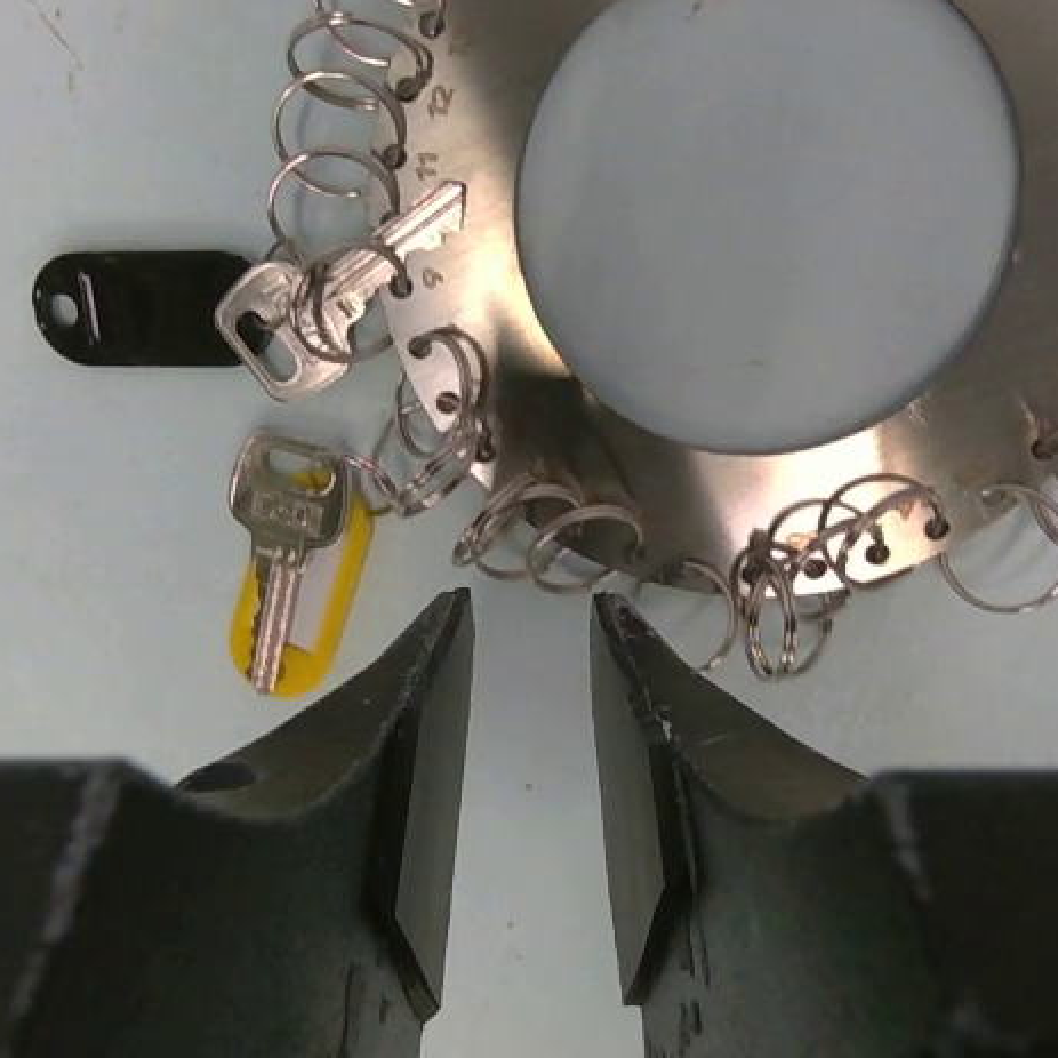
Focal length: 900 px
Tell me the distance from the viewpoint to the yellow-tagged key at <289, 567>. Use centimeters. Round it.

18 cm.

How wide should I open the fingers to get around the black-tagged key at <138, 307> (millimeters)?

21 mm.

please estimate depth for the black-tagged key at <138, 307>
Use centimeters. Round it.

17 cm.

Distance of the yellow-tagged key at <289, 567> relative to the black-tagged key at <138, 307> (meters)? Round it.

0.06 m.

